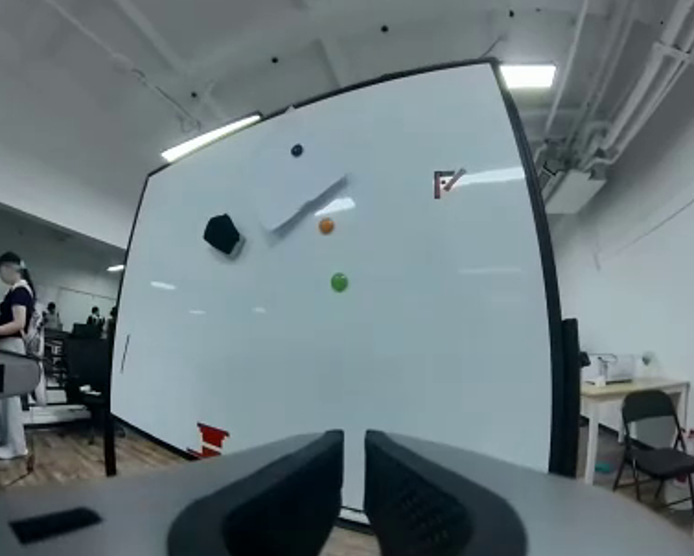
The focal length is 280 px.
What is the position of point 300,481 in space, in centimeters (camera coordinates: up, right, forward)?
(-6.6, -1.5, 7.7)

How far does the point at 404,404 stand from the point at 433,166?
0.417m

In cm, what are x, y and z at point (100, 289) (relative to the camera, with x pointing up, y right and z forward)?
(-16.0, -448.2, 410.5)

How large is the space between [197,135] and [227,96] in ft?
3.124

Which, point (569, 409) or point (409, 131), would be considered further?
point (409, 131)

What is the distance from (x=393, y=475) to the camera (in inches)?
3.28

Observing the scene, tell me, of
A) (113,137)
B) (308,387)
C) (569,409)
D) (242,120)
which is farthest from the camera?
(113,137)

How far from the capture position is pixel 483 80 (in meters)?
0.497

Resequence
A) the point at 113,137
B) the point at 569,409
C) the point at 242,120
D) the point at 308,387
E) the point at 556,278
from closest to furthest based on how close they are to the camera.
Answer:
the point at 569,409 → the point at 556,278 → the point at 308,387 → the point at 242,120 → the point at 113,137

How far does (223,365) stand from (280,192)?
400 mm

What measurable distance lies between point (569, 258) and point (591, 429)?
3073 mm

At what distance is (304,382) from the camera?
0.475 metres

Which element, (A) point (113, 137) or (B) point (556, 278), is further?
(A) point (113, 137)

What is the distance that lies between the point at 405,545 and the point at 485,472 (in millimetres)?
40

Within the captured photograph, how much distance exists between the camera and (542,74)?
145.7 cm

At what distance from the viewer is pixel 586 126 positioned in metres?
2.150

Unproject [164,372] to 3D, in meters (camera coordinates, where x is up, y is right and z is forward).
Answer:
(-0.245, -0.481, 0.634)

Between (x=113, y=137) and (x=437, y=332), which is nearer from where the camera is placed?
(x=437, y=332)

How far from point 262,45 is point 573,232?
15.767 ft

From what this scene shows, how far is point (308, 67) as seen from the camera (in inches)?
99.76

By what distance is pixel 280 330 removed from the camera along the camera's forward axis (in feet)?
1.711

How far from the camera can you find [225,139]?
0.778 metres

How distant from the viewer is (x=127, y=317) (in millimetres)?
770
